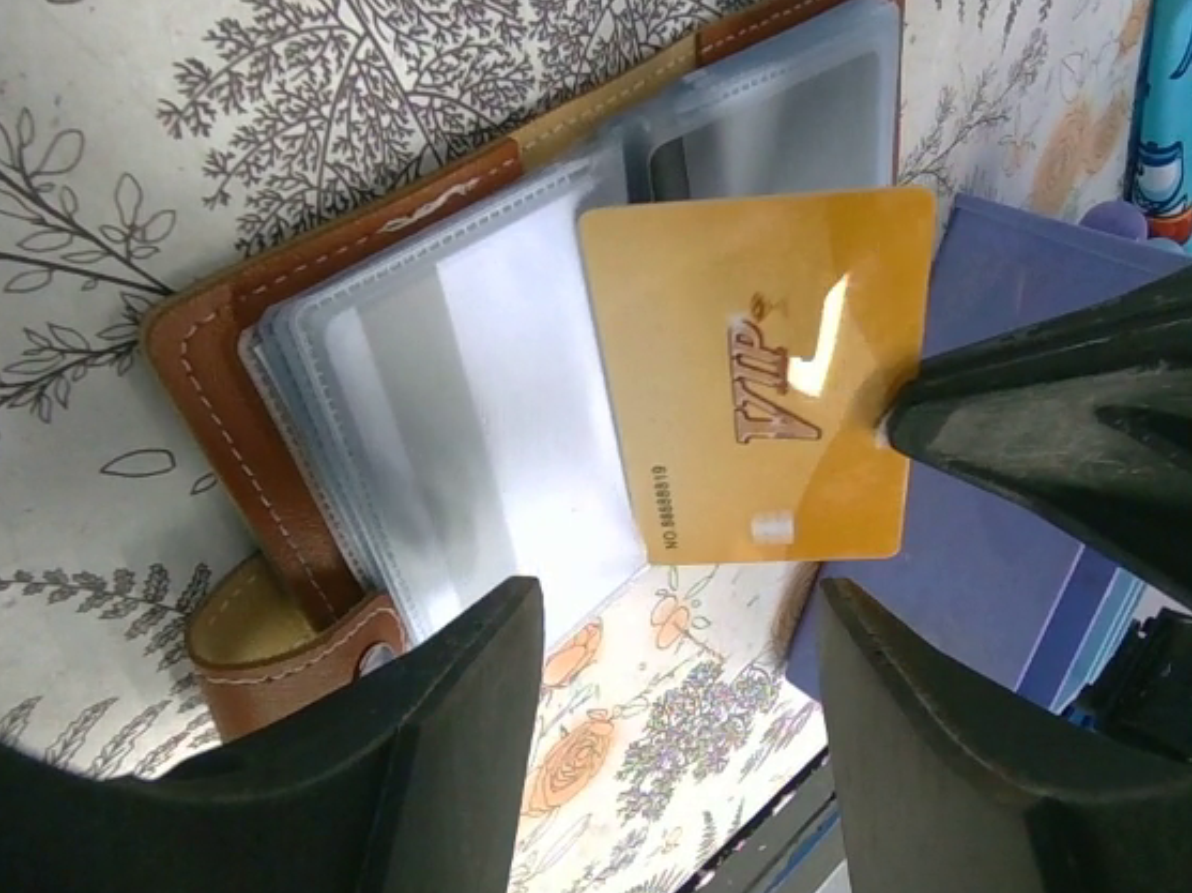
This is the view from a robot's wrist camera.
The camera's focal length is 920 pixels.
the orange-gold card at column 756, row 292 est. width: 52 millimeters
measured depth of the orange-gold card at column 756, row 292: 147 millimeters
